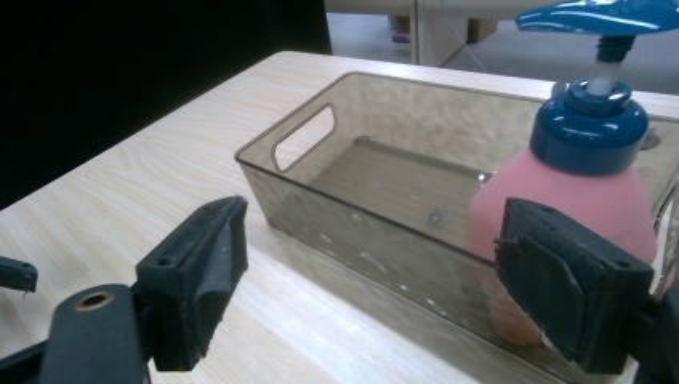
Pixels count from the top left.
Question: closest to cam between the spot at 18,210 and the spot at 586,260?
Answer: Looks like the spot at 586,260.

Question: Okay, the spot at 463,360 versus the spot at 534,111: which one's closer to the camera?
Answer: the spot at 463,360

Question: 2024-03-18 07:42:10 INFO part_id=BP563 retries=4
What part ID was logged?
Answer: The logged part ID is BP563.

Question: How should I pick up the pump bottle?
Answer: Grip its body, keep it upright, and avoid pressing the pump.

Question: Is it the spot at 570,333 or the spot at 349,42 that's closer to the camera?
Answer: Looks like the spot at 570,333.

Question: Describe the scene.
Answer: A translucent, brownish plastic container with a handle slot sits on a light wood-grain table. A pink bottle with a blue pump top is at the right, and dark gripper fingers reach in from the lower edge. Behind the table are a dark area on the left and a grey floor.

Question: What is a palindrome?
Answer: A palindrome is a word or phrase that reads the same forwards and backwards, such as "level".

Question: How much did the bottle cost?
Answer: Can't tell from the photo.

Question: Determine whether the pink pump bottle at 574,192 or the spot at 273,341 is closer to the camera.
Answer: Looks like the pink pump bottle at 574,192.

